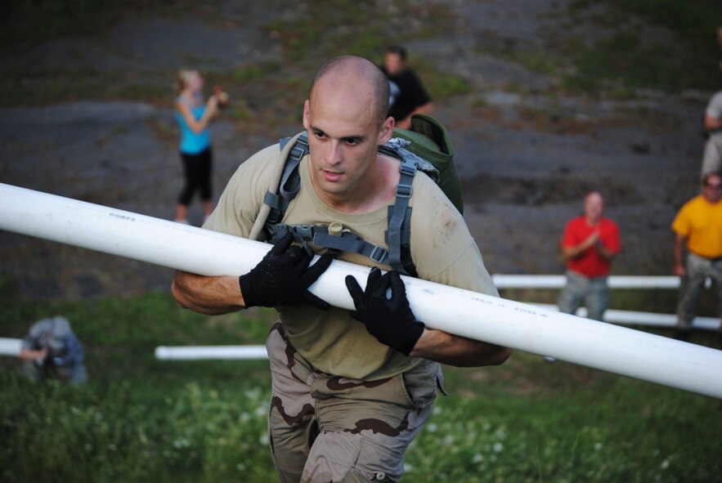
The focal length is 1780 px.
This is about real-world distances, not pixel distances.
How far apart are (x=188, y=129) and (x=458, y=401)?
6948 mm

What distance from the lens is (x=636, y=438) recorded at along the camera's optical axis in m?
13.8

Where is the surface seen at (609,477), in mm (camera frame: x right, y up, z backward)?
(1665, -1583, -11953)

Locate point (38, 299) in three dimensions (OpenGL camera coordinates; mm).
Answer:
(-3303, -595, -18297)

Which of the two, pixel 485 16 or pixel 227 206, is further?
pixel 485 16

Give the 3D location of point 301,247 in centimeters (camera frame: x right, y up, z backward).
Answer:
(-22, -2, -653)

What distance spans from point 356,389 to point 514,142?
1938 cm

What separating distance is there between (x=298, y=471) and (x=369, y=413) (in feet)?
2.30

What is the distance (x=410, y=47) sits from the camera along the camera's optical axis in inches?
1241

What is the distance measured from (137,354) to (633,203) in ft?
28.7

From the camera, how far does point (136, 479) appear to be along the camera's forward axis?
1145 centimetres

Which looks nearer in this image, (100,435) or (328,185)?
(328,185)

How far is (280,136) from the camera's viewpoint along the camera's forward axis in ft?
84.2

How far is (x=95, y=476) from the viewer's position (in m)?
11.3

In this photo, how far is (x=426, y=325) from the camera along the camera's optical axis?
639 cm

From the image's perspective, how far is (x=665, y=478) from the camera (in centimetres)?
1225

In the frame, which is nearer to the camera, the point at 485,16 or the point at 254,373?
the point at 254,373

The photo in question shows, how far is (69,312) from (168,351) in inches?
86.6

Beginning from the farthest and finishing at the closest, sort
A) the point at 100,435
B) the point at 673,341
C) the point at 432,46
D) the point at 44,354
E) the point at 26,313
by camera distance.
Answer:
the point at 432,46 → the point at 26,313 → the point at 44,354 → the point at 100,435 → the point at 673,341

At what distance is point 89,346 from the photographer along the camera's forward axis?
16984mm

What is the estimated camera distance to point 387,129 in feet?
21.5

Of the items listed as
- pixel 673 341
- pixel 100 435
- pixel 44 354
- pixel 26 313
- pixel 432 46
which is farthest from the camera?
pixel 432 46

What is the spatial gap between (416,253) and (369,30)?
1040 inches
